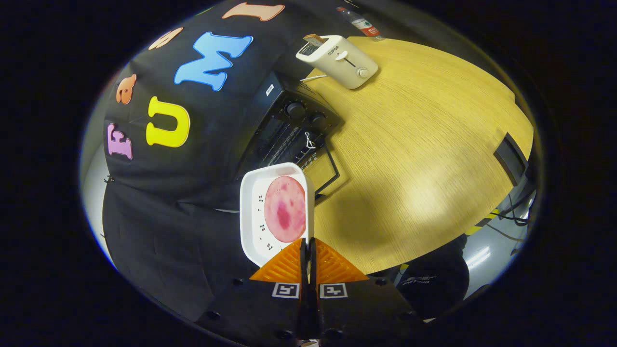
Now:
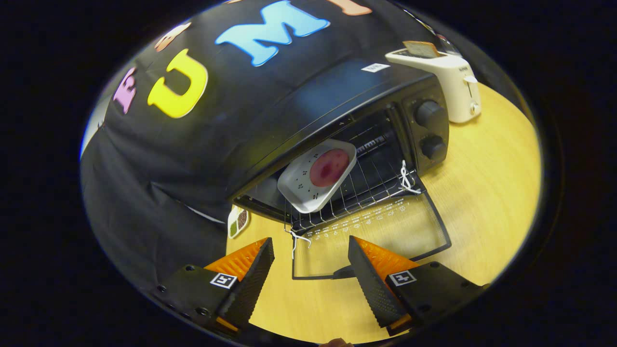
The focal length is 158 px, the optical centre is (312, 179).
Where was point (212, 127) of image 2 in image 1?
[208, 142]
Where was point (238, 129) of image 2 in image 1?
[227, 137]
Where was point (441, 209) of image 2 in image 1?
[347, 153]
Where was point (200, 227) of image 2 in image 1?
[227, 218]
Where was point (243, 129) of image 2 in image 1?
[230, 136]
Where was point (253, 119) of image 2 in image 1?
[234, 127]
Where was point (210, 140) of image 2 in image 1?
[211, 152]
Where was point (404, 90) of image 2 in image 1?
[272, 108]
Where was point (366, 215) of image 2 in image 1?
[310, 168]
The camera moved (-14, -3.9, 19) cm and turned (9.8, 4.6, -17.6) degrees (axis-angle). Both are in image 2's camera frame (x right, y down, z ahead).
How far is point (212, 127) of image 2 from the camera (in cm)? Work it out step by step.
Same point in image 1: (208, 142)
Lens distortion: too large to triangulate
Depth by eye ≈ 51.4 cm
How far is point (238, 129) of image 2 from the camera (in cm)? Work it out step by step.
Same point in image 1: (227, 137)
Lens distortion: too large to triangulate
Depth by eye ≈ 54.9 cm
